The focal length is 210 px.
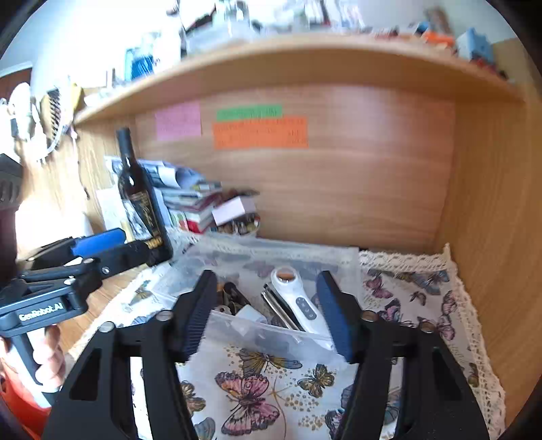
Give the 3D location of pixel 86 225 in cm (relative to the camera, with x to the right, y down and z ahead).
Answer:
(-36.8, 0.2, 31.3)

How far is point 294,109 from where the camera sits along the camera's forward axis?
1.161 feet

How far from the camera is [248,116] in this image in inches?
15.21

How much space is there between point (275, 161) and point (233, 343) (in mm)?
340

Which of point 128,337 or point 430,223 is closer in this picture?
point 128,337

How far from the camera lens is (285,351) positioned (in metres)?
0.210

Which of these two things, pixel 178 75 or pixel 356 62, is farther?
pixel 178 75

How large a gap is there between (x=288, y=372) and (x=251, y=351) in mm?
55

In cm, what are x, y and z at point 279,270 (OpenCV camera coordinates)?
(2.2, 7.0, 31.6)

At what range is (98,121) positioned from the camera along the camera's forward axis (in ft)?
1.113

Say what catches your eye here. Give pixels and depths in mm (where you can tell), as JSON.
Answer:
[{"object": "wooden side wall", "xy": [491, 237]}, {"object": "butterfly-print cloth", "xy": [406, 294], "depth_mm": 275}, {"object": "dark wine bottle", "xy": [139, 196], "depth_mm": 333}, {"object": "clear plastic bin", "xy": [271, 333]}]

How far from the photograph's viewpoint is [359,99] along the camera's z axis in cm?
30.6

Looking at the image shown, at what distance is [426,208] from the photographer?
347 mm

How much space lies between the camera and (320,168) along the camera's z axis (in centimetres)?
39.5

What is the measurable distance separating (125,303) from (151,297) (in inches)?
2.12

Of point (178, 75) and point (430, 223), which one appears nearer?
point (178, 75)

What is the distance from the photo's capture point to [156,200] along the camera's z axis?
0.379 metres

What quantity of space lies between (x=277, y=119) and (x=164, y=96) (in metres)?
0.223
